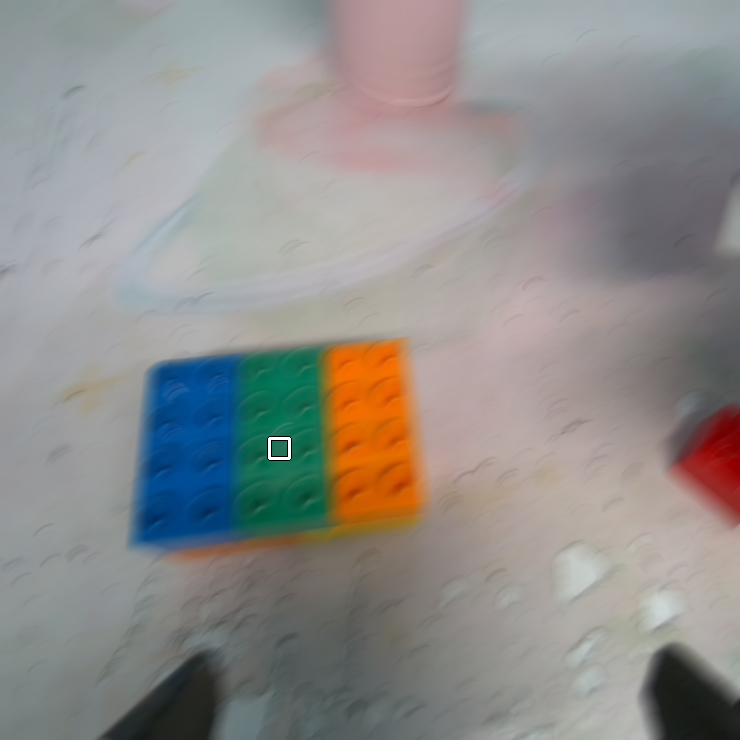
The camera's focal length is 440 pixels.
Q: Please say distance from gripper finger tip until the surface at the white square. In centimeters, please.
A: 9 cm.
